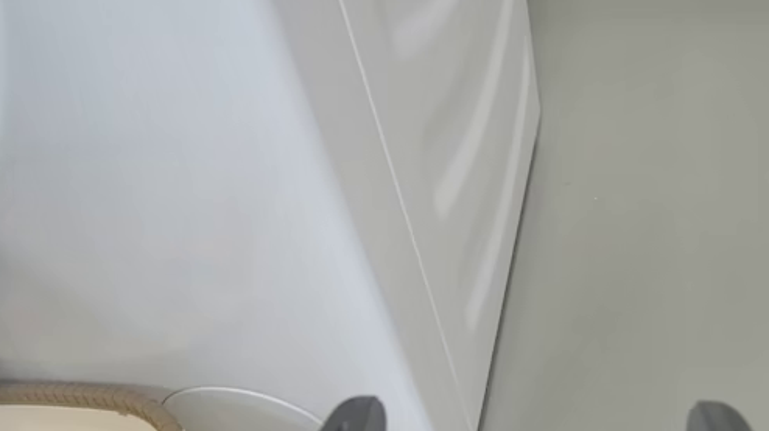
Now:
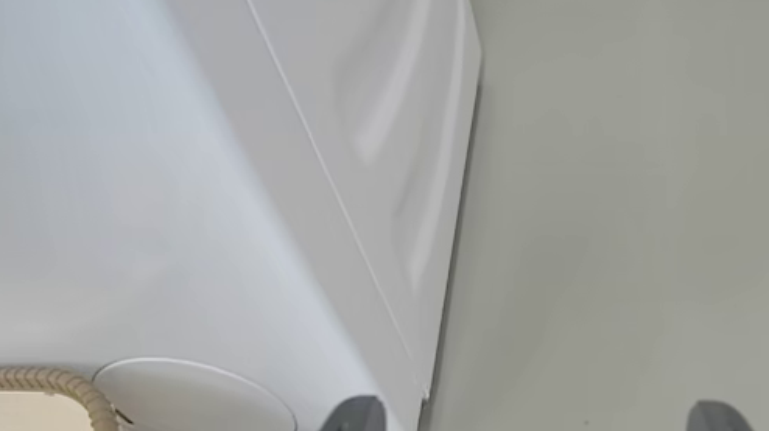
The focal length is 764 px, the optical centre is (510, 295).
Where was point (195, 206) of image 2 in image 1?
[293, 254]
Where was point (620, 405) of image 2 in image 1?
out of view
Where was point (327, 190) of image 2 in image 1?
[408, 244]
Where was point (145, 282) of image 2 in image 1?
[232, 318]
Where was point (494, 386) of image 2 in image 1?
out of view
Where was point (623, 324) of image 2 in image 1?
[667, 387]
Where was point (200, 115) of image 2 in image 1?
[313, 176]
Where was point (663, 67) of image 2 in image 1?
[716, 137]
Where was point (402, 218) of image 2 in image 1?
[465, 270]
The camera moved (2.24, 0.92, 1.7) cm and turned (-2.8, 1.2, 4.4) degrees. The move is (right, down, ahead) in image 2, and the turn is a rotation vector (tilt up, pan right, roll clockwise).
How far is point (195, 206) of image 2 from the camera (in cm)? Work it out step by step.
Match in image 1: (293, 254)
Lens distortion: small
Corrected for the turn = (293, 254) rotated by (2.8, -1.2, -4.4) degrees = (271, 234)
Disparity in x = 271 - 195 = 76 px
Pixels from centre = 271 - 510 = -239 px
Depth = (focal length * move right - pixels from centre * move ahead) / disparity = (764 * 2.24 - (-239) * 1.7) / 76 = (1711.36 - (-406.3)) / 76 = 2117.66 / 76 = 27.9 cm
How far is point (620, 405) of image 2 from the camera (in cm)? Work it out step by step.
Match in image 1: out of view, so can't triangulate
Depth by eye ~ 42.7 cm
